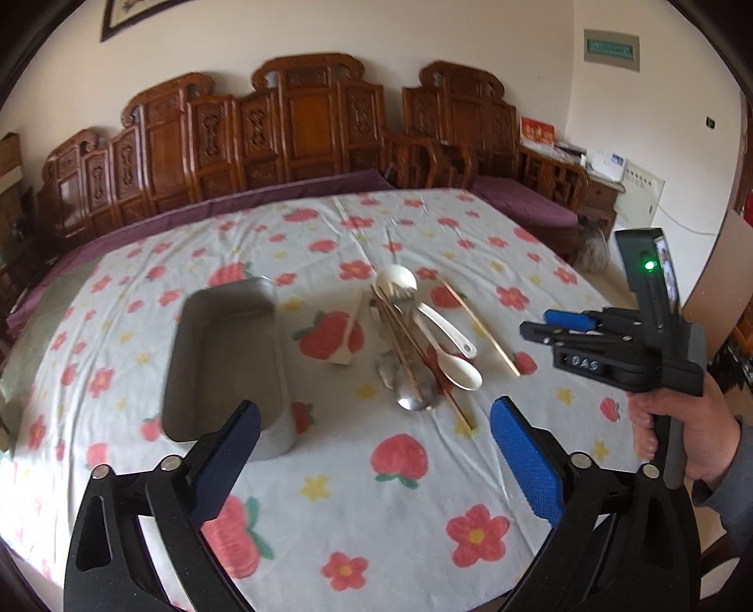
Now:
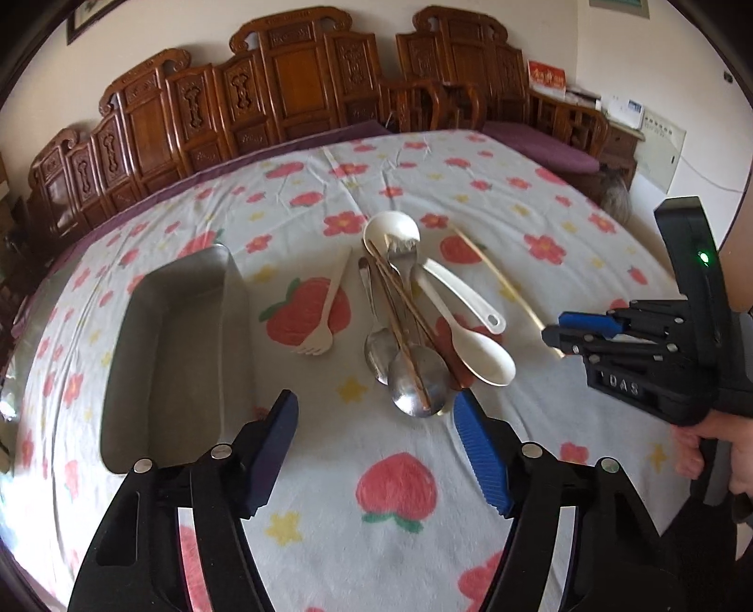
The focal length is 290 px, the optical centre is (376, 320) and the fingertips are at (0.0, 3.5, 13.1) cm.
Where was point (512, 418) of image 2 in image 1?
[479, 413]
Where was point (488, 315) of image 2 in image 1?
[464, 344]
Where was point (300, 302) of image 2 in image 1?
[326, 329]
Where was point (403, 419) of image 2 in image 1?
[403, 412]
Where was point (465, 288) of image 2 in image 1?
[449, 325]
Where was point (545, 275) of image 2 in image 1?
[510, 318]
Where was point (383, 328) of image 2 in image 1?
[389, 351]
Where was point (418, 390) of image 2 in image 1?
[415, 392]
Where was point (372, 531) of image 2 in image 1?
[382, 488]
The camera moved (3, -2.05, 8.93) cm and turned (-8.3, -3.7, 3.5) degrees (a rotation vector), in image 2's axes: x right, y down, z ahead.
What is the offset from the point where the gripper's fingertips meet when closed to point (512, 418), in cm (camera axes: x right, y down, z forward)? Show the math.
Match in image 1: (479, 413)
Lens distortion: large, but it has little effect on this depth
Corrected for the turn = (479, 413) rotated by (8.3, 3.7, -3.5) degrees = (501, 363)
Shift in y = 363 − 418 = -55 px
Pixels from centre = 363 − 320 = 43 px
Depth = (focal length × move down − pixels from centre × move ahead) ÷ shift = (290 × (-2.05) − 43 × 8.93) ÷ (-55) = (-594.5 − 383.99) ÷ (-55) = -978.49 ÷ (-55) = 17.8 cm
Right of the camera ≈ 9.5 cm
Down from the camera ≈ 6.8 cm
From the fingertips = (right, down, depth) − fingertips = (9.5, 6.8, 17.8) − (0.0, 3.5, 13.1) = (9.5, 3.3, 4.7) cm
If I closed now, would that point be between the fingertips? no
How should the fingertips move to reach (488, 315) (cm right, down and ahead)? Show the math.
Match in image 1: (464, 344)
Lens distortion: too large to triangulate
Depth ≈ 22.0 cm
Right of the camera ≈ 9.0 cm
Down from the camera ≈ -0.4 cm
From the fingertips = (right, down, depth) − fingertips = (9.0, -0.4, 22.0) − (0.0, 3.5, 13.1) = (9.0, -3.9, 8.9) cm
If I closed now, would that point be between the fingertips? no
